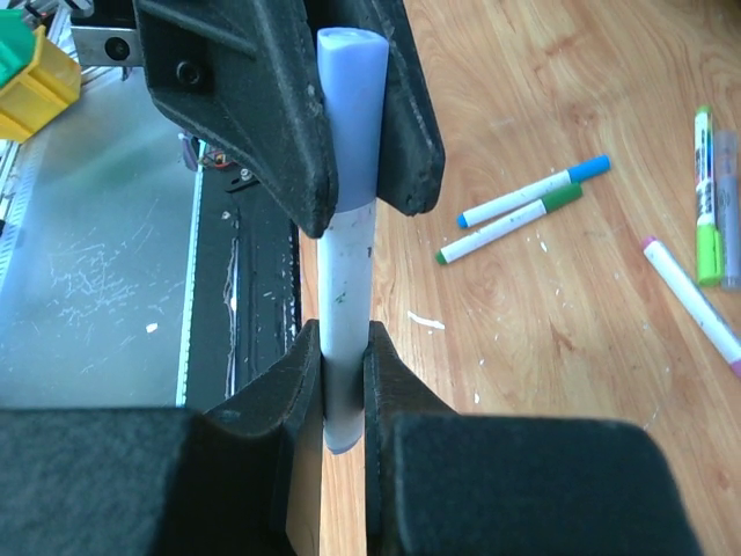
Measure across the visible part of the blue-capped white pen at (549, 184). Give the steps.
Actual size ≈ 12.4 cm
Edge pixels: (457, 222), (610, 160)
Size in the image = √((610 - 457)² + (222 - 160)²) = 165 px
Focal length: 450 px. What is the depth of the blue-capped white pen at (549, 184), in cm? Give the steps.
Distance = focal length · actual size / size in the image = 450 · 12.4 / 165 = 33.8 cm
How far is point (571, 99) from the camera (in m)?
0.39
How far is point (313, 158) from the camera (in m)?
0.07
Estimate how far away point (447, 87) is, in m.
0.45
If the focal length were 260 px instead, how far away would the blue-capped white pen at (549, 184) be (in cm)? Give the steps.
Distance = focal length · actual size / size in the image = 260 · 12.4 / 165 = 19.5 cm
